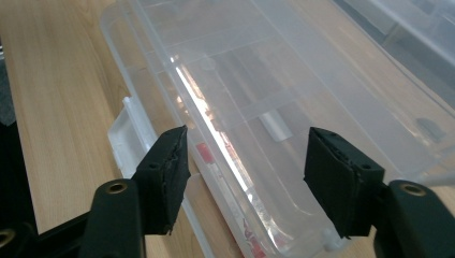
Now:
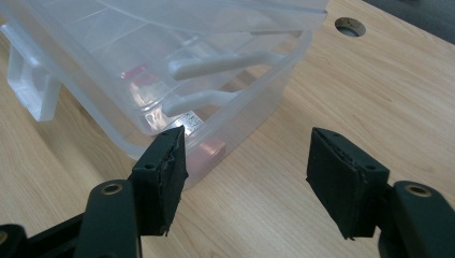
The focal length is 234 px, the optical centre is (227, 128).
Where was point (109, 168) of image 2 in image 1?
[171, 233]
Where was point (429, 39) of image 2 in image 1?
out of view
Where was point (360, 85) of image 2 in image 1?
hidden
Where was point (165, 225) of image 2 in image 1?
on the gripper
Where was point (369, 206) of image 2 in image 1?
on the gripper
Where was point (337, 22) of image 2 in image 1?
[415, 122]
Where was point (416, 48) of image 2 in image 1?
out of view
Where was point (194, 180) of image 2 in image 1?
out of view
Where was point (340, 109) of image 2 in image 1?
hidden
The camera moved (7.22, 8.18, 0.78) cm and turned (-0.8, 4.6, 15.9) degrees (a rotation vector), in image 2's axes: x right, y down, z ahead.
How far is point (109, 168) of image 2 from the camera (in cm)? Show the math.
Match in image 1: (171, 233)
Lens distortion: small
With the camera's turn undone = (171, 233) rotated by (0.8, -4.6, -15.9) degrees = (183, 245)
Disparity in y = 245 - 168 = 77 px
Pixels from centre = 245 - 128 = 117 px
Depth = (focal length × move down - pixels from centre × move ahead) / disparity = (234 × 8.18 - 117 × 0.78) / 77 = (1914.12 - 91.26) / 77 = 1822.86 / 77 = 23.7 cm
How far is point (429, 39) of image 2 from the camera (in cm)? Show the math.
Match in image 1: out of view, so can't triangulate
Estimated depth ≈ 36.8 cm
